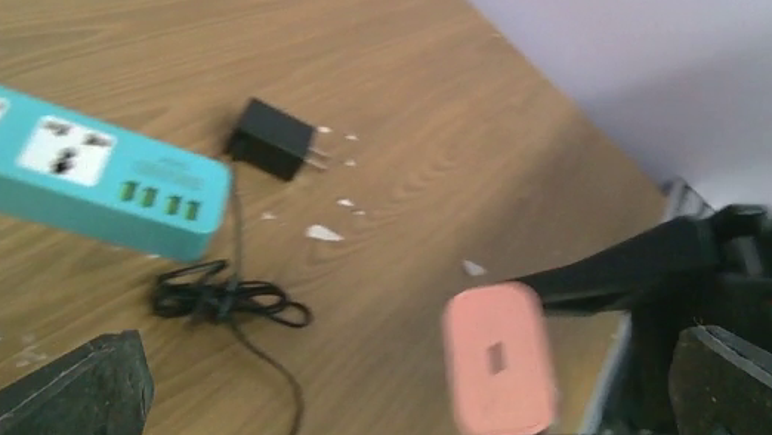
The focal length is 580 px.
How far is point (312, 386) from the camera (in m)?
0.30
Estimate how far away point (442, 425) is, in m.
0.33
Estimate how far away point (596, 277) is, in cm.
19.6
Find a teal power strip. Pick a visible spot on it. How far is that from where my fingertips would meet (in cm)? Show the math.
Where the fingertips would meet: pixel (409, 365), depth ~ 9.5 cm
Teal power strip: pixel (24, 157), depth ~ 26.5 cm
Ahead = object depth - fingertip depth = 26.5 - 9.5 = 17.0 cm
Right of the fingertips ~ -17.6 cm
Down from the fingertips ~ -3.4 cm
Total distance = sqrt(ahead**2 + right**2 + down**2) = sqrt(17.0**2 + (-17.6)**2 + (-3.4)**2) = 24.7 cm
